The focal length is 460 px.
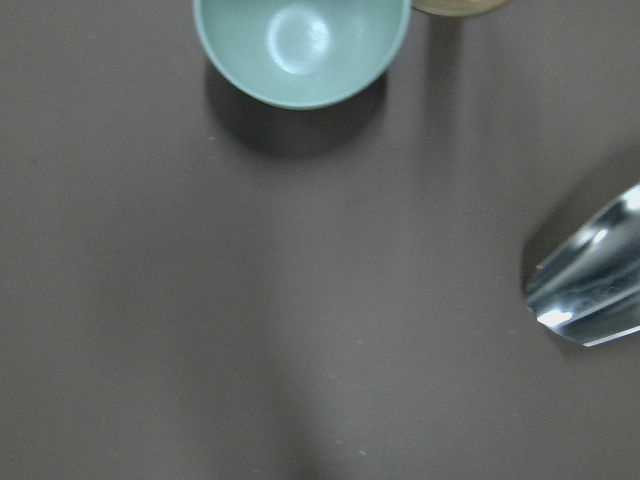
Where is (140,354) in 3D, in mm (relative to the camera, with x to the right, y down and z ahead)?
(-134, 86, 343)

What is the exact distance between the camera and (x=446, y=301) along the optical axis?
13.66 inches

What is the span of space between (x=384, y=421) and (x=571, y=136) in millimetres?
257

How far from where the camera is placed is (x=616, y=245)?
317mm

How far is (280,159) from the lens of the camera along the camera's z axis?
0.34 metres

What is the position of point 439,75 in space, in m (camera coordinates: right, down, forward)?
(0.089, -0.123, 0.348)

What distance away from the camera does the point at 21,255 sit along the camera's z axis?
1.120 feet

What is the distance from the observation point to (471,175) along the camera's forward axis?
34.8 centimetres

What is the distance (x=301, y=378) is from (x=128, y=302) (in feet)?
0.46

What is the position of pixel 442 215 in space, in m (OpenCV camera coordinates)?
(0.091, -0.017, 0.347)

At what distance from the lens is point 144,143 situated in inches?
13.53

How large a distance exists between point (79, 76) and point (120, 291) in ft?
0.53

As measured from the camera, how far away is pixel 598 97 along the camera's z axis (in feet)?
1.15

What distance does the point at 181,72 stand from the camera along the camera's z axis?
34.4cm

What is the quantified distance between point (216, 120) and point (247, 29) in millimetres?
68

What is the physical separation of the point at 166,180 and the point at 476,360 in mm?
268

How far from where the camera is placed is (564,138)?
34.9cm

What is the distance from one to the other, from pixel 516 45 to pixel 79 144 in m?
0.34
